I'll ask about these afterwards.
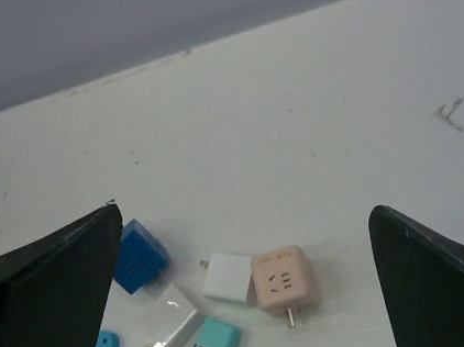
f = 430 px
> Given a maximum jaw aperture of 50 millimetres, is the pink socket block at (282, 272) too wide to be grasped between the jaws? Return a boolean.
true
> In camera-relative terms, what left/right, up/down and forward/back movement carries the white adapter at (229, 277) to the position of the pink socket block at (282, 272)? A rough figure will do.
56 millimetres to the right, 16 millimetres up and 45 millimetres back
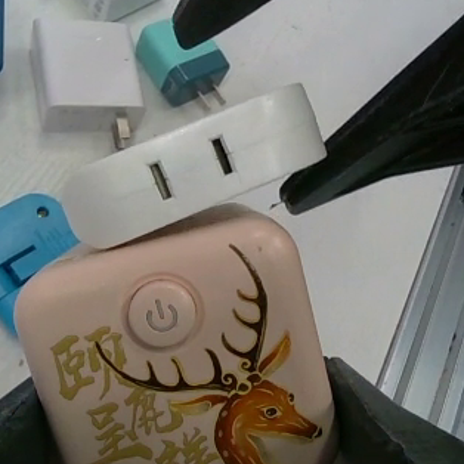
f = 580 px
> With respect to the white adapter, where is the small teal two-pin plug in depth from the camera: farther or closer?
farther
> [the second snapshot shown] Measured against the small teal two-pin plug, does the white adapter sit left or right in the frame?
right
